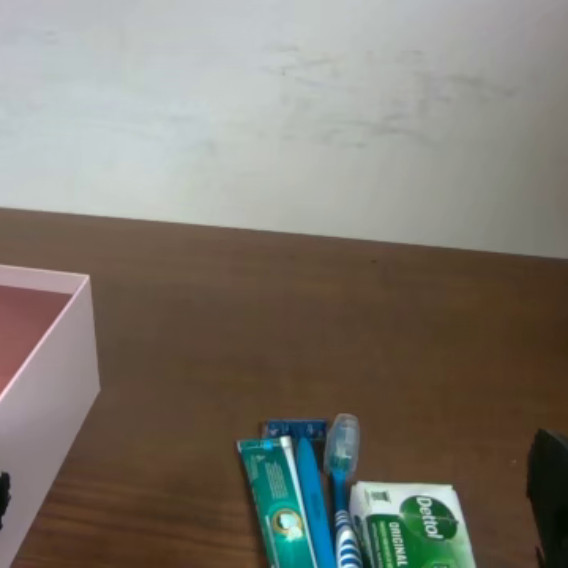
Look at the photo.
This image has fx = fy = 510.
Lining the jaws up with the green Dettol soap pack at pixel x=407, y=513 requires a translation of 3.2 inches right and 5.4 inches down.
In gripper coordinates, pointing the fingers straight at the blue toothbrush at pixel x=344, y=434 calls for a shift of 2.4 inches right and 5.5 inches down.
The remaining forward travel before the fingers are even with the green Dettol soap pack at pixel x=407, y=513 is 4.3 inches.
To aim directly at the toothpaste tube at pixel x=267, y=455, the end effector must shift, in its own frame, down.
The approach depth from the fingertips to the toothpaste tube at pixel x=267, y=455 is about 6.4 inches.
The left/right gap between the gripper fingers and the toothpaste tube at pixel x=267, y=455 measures 0.6 inches right.
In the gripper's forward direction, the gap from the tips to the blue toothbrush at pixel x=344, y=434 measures 6.7 inches.
